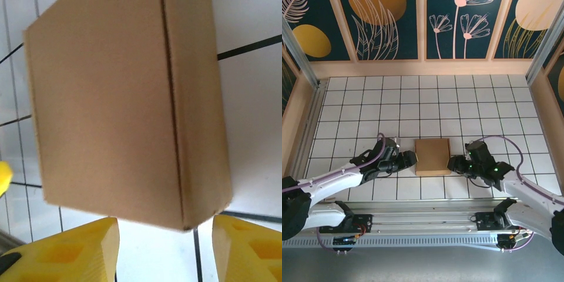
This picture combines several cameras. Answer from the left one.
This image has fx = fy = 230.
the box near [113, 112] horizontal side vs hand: left
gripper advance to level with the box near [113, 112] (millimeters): 61
